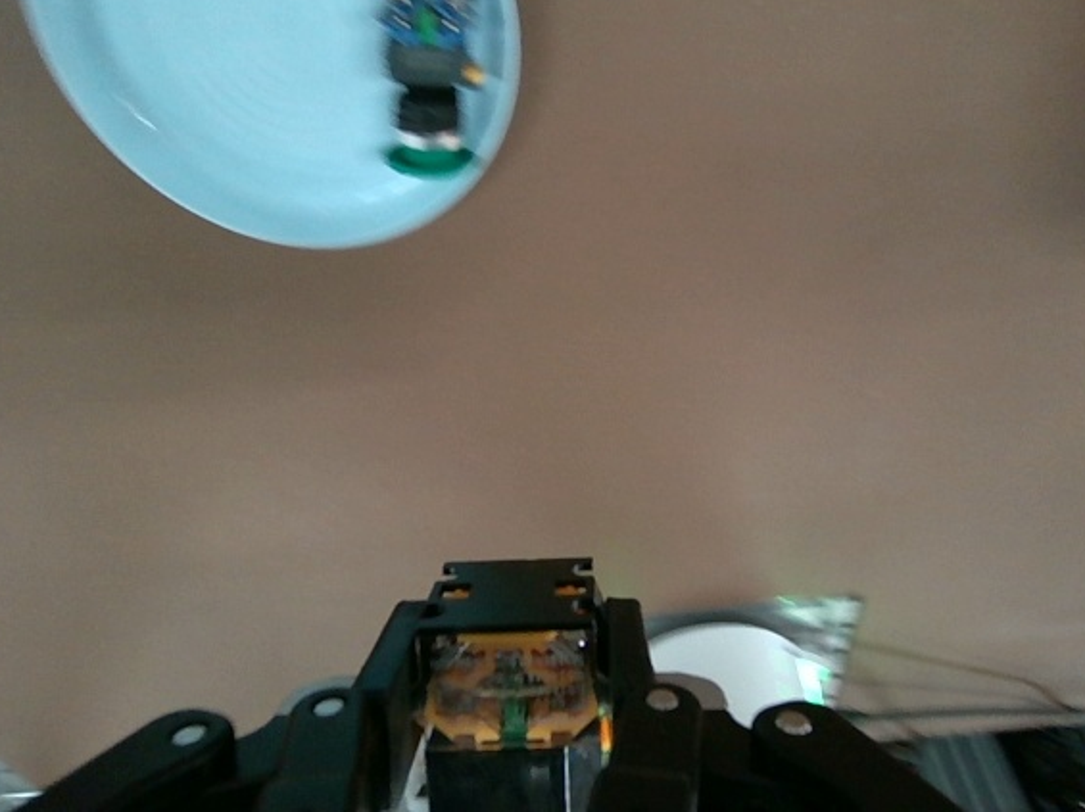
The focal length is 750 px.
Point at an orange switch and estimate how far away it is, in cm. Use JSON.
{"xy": [515, 693], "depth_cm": 13.1}
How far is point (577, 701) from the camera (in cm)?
13.2
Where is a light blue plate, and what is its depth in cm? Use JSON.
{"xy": [194, 81], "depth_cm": 31.5}
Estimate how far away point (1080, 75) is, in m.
0.33
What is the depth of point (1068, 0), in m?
0.31
